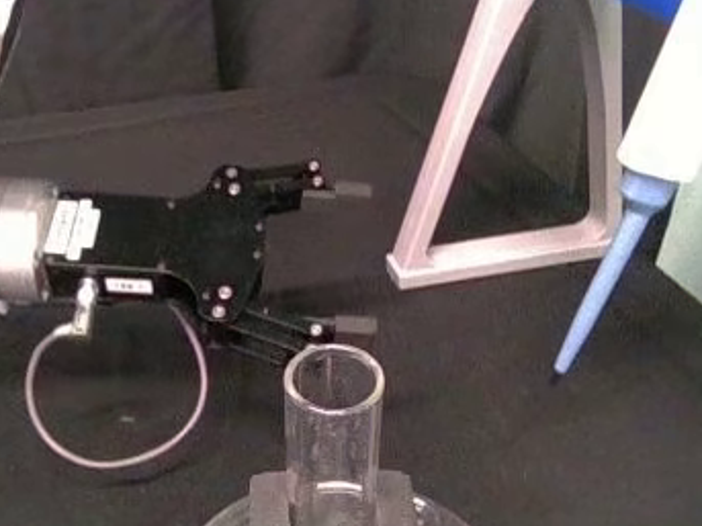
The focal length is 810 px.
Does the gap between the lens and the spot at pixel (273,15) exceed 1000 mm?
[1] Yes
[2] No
[2] No
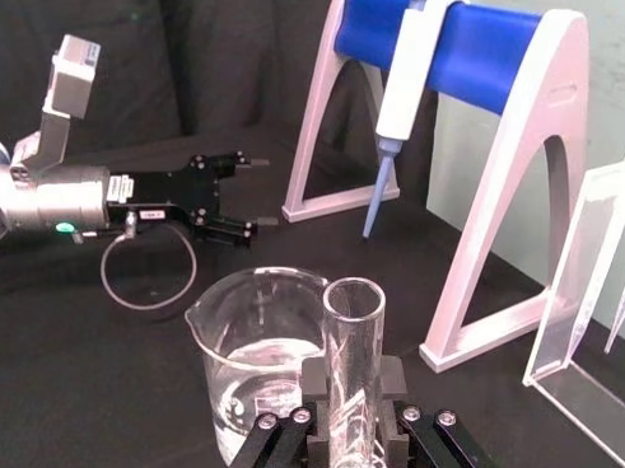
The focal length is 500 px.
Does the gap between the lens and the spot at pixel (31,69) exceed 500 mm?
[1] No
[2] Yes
[2] Yes
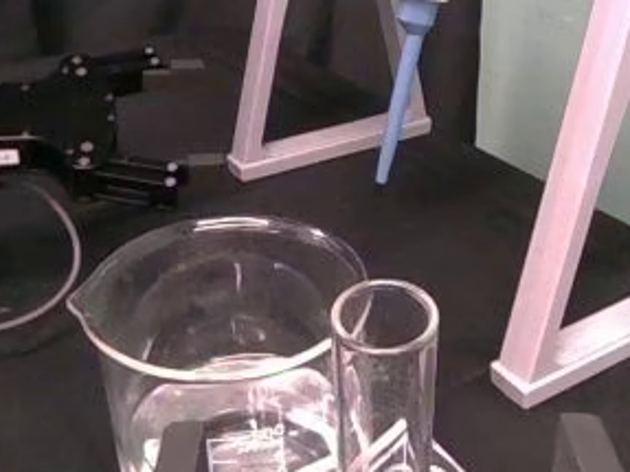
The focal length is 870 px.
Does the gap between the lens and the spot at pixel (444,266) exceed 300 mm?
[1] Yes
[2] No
[1] Yes
